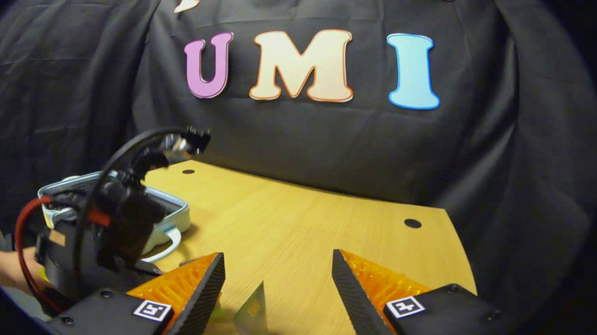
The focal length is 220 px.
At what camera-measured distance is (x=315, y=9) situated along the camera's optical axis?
61.4cm

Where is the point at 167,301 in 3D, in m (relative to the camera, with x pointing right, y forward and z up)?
(-0.065, 0.076, -0.080)

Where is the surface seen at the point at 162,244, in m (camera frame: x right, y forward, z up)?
(-0.302, 0.395, -0.203)

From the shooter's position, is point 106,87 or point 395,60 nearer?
point 395,60

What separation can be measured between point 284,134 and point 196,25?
0.761m

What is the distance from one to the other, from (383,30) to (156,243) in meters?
0.982

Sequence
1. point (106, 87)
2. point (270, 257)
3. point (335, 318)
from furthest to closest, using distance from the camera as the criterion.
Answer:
1. point (106, 87)
2. point (270, 257)
3. point (335, 318)

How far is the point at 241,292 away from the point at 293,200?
39.7 centimetres

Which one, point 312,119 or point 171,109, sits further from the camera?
point 171,109

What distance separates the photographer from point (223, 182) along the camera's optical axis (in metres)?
0.772

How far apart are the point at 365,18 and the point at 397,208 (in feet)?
2.496

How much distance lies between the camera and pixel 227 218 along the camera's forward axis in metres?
0.548

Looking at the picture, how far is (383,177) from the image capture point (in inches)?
28.55

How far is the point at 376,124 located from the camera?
68.0cm

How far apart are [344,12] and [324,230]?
2.727 ft

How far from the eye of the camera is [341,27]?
0.616m

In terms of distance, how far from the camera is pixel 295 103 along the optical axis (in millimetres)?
728

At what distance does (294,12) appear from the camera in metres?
0.631

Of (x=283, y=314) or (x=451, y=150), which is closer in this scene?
(x=283, y=314)

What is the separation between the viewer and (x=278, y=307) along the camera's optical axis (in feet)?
0.963

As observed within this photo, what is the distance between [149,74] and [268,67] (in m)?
0.721

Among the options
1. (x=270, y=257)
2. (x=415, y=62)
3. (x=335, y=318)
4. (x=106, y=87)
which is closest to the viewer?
(x=335, y=318)

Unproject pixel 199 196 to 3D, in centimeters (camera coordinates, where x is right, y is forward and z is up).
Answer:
(-31.8, 65.2, -10.9)
